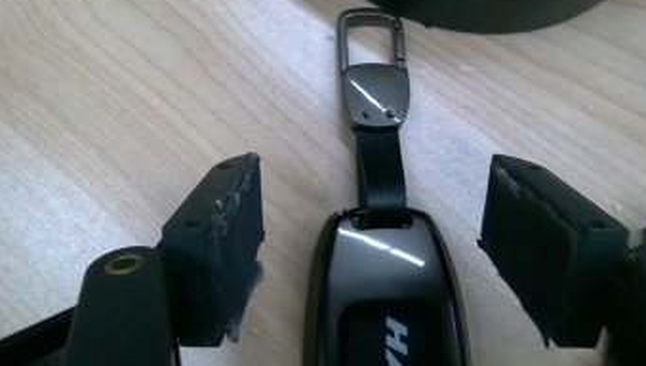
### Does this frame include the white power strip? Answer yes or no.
no

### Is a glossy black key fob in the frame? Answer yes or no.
yes

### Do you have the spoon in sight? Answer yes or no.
no

